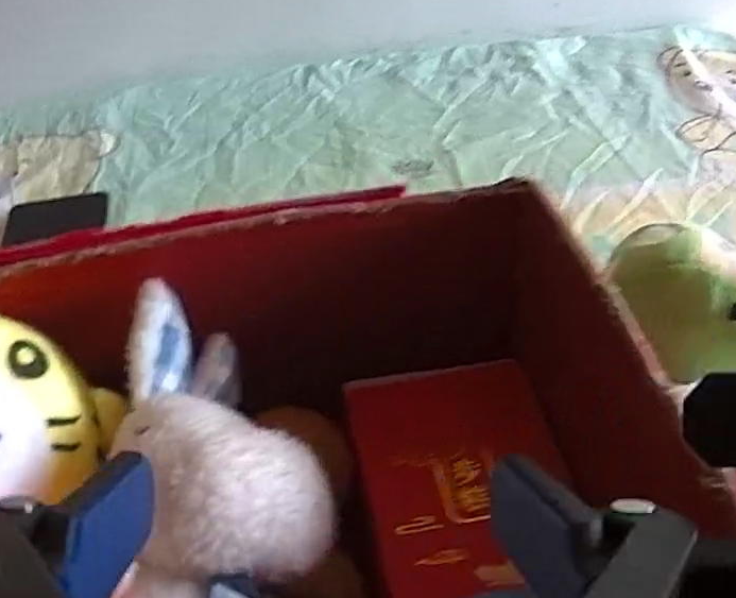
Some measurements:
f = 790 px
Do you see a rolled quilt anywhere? no
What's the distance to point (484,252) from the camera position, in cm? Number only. 31.8
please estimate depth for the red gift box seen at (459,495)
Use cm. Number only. 29.4
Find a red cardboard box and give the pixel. (528,261)
